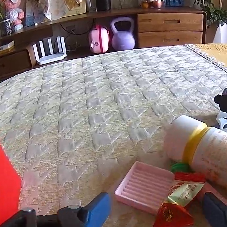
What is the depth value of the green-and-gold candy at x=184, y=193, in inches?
5.6in
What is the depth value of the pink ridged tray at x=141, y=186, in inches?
6.9in
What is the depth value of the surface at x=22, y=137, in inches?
10.8in
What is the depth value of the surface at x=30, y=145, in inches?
10.1in
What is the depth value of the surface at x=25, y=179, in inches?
8.2in
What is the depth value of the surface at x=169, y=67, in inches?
15.9in
